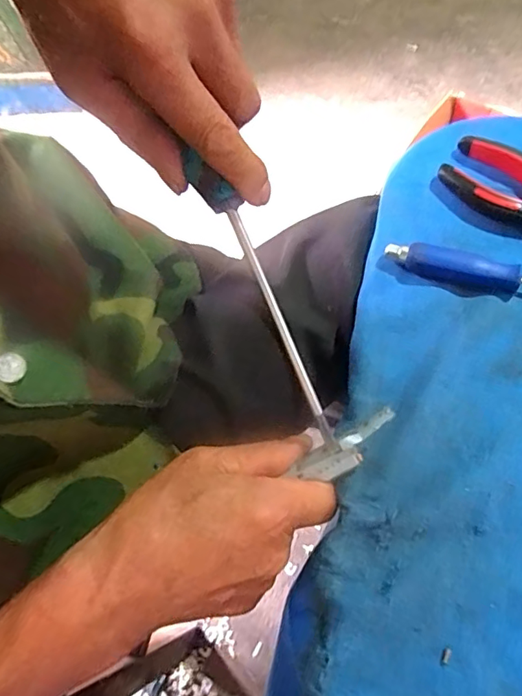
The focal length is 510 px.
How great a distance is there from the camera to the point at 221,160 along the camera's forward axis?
0.226 m

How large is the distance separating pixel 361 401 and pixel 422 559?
9.4cm

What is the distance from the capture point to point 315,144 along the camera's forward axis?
1.360 m

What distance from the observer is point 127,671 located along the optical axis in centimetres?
66.3

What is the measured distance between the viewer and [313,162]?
4.522ft

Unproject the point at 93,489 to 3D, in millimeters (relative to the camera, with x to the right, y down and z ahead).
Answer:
(-103, 90, 354)

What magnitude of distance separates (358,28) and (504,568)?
1.516m

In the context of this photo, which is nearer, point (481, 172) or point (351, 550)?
point (351, 550)

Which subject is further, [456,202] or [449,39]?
[449,39]

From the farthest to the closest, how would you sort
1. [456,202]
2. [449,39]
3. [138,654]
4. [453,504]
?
1. [449,39]
2. [138,654]
3. [456,202]
4. [453,504]

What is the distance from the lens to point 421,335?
0.321 m

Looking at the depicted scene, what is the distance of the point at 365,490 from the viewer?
0.291 metres

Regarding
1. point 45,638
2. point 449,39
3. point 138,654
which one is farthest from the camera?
point 449,39

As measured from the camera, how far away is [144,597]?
25.7 cm

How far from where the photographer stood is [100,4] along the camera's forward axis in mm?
190

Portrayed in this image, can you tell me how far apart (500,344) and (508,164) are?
5.65 inches

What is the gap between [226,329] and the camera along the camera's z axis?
39.0cm

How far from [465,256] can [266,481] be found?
19.6cm

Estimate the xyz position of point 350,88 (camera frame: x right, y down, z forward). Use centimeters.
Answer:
(24.5, -69.0, 127.4)

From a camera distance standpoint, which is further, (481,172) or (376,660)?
(481,172)

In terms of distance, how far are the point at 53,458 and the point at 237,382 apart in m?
0.123

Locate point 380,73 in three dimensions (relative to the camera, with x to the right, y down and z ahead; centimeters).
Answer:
(32.9, -74.3, 128.5)

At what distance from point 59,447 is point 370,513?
0.198 m
